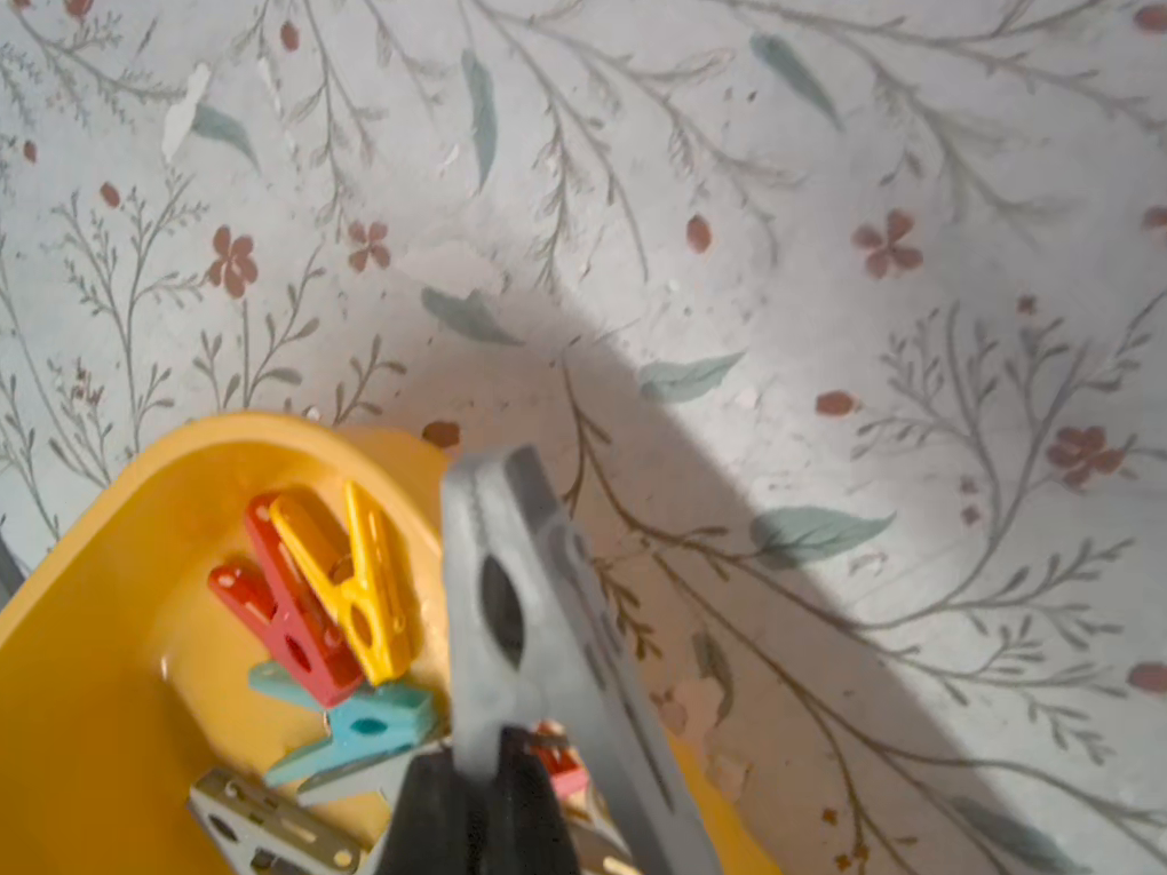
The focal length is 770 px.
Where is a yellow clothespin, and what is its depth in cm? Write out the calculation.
Pixel: (350, 577)
Opposite edges: (317, 503), (413, 656)
Size in the image = √((413 - 317)² + (656 - 503)²) = 181 px
True size ≈ 4.9 cm
Depth = focal length · true size / size in the image = 770 · 4.9 / 181 = 20.8 cm
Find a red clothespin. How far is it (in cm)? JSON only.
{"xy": [267, 596], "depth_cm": 23.0}
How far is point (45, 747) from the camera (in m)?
0.216
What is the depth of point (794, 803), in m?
0.191
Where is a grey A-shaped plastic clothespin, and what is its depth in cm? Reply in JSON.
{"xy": [556, 644], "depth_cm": 8.7}
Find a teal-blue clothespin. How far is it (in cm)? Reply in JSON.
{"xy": [388, 720], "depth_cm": 20.7}
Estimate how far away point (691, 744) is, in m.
0.199
